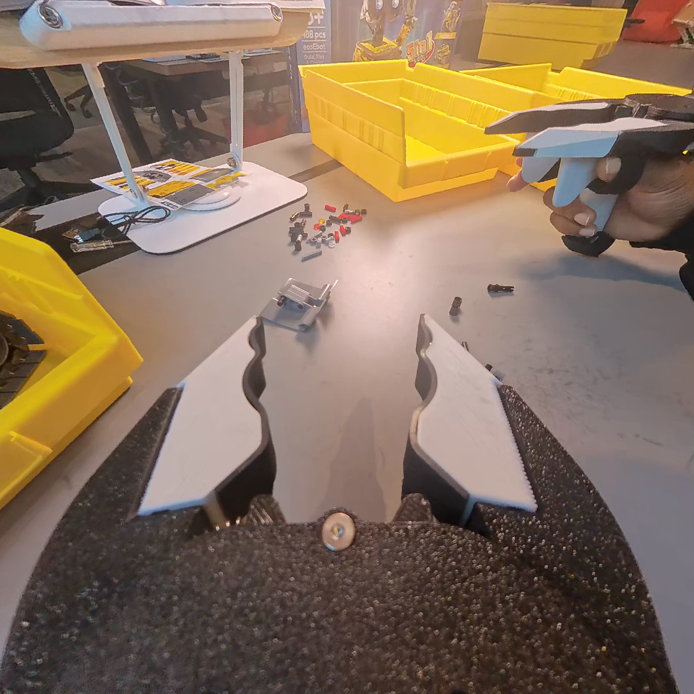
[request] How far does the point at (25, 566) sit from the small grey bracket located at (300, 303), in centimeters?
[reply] About 21.5cm apart.
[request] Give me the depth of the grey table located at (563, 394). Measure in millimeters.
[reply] 211mm.
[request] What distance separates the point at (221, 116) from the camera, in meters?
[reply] About 2.316m from the camera.
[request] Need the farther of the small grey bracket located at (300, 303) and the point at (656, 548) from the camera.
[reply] The more distant is the small grey bracket located at (300, 303).
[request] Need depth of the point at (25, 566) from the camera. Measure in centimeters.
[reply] The point at (25, 566) sits about 14.1cm away.
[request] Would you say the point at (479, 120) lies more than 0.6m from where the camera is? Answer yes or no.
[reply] no
